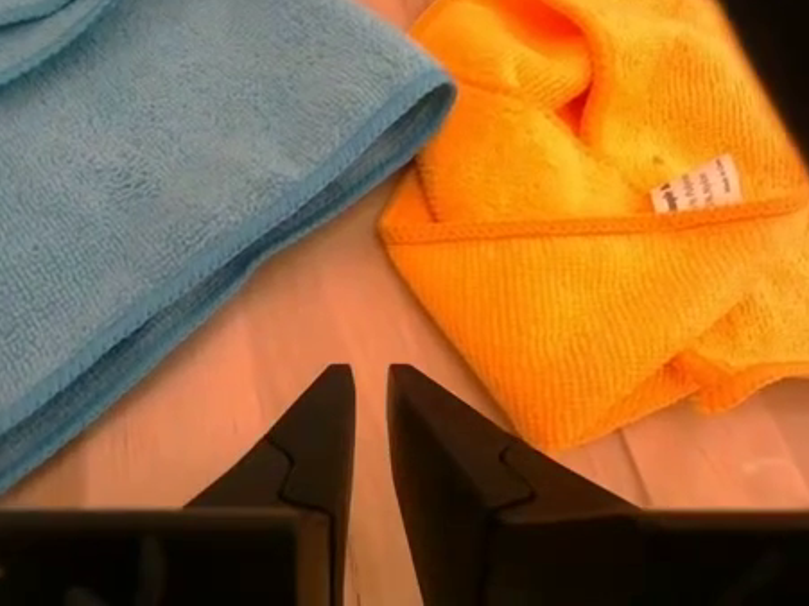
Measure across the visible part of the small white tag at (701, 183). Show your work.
Actual size: about 2.6 cm
Edges: (652, 191), (739, 177)
Size in the image = sqrt((739 - 652)^2 + (191 - 177)^2) = 88 px
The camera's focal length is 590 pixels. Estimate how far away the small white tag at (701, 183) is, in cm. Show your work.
Distance = focal length * actual size / size in the image = 590 * 2.6 / 88 = 17.4 cm
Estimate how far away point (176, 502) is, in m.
0.13
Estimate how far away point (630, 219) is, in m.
0.15
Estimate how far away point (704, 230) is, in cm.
15.1
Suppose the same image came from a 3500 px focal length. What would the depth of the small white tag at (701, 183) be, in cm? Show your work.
Distance = focal length * actual size / size in the image = 3500 * 2.6 / 88 = 103.4 cm
